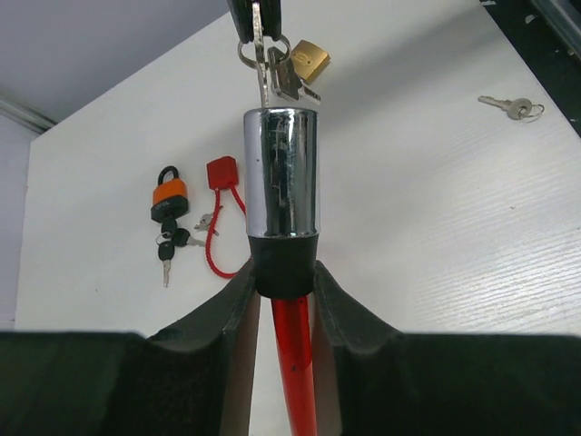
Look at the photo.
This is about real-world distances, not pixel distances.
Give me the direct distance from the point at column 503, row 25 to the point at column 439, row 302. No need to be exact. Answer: 27cm.
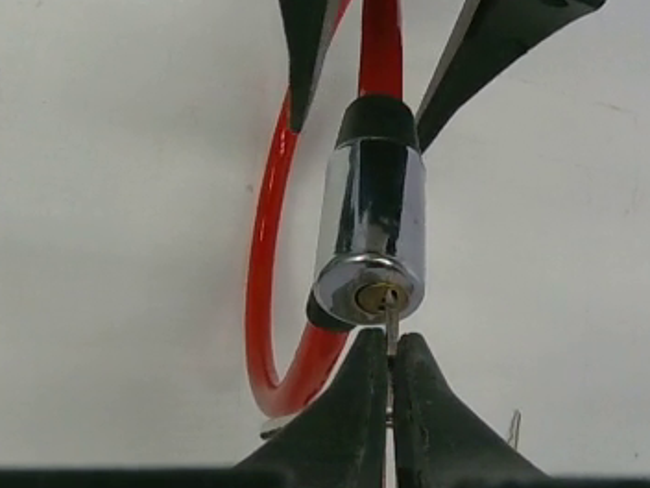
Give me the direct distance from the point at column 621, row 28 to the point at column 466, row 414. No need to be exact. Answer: 50cm.
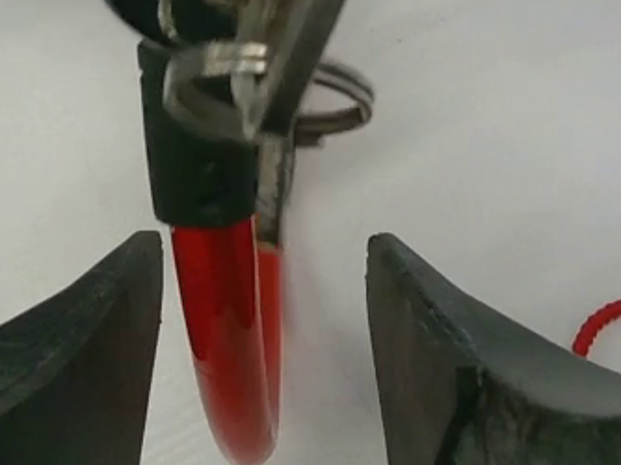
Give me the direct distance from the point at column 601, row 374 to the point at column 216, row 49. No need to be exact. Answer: 6cm.
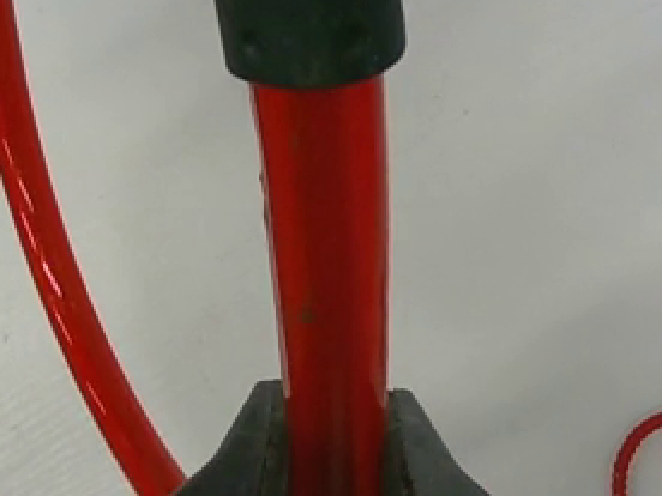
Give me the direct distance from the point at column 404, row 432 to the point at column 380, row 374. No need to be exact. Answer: 1cm.
